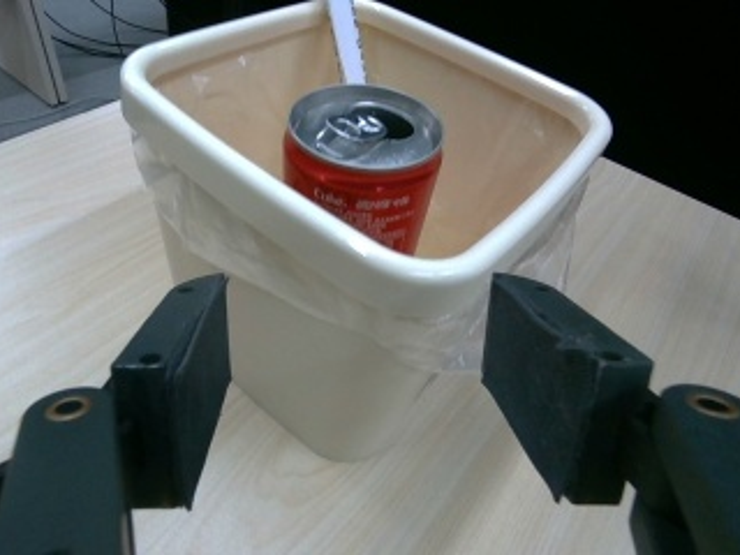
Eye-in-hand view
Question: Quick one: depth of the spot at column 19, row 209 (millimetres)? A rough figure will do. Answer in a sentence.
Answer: I'd say 322 millimetres.

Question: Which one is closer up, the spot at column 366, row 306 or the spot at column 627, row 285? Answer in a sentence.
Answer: The spot at column 366, row 306 is the nearer one.

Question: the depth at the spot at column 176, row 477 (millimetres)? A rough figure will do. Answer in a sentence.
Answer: That's 70 millimetres.

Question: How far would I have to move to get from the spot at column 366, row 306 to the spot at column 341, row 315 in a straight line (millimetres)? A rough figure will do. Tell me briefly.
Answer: About 13 millimetres, straight-line.

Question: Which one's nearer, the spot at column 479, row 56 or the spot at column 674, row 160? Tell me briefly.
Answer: Should be the spot at column 479, row 56.

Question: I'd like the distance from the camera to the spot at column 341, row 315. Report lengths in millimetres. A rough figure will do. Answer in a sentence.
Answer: That's 161 millimetres.

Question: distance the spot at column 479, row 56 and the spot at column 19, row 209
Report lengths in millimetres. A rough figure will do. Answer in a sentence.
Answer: That's roughly 308 millimetres.

